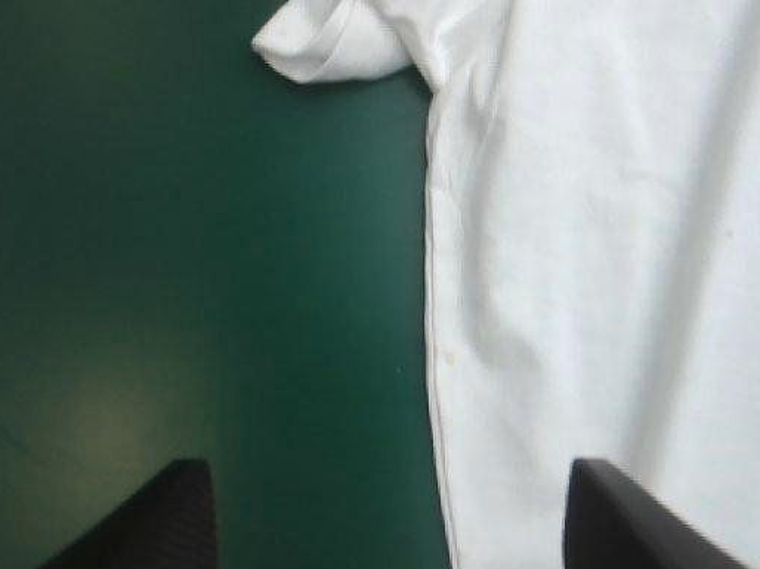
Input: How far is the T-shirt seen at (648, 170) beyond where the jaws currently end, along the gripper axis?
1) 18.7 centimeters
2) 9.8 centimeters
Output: 1)
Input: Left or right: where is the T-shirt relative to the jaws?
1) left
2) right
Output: 2)
